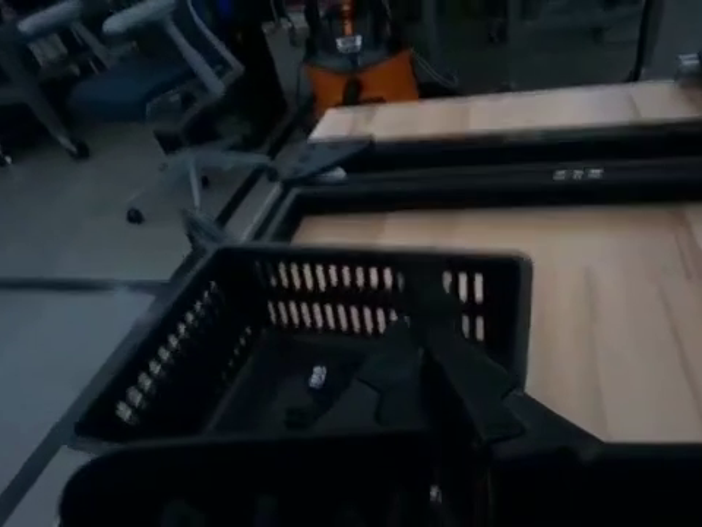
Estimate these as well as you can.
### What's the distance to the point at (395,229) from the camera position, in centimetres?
Close to 31.0 centimetres.

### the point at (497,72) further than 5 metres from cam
Nope.

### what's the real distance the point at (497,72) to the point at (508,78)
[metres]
Roughly 0.092 metres in a straight line.

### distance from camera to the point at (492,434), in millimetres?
Its depth is about 60 millimetres.

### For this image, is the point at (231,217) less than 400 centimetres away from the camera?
Yep.

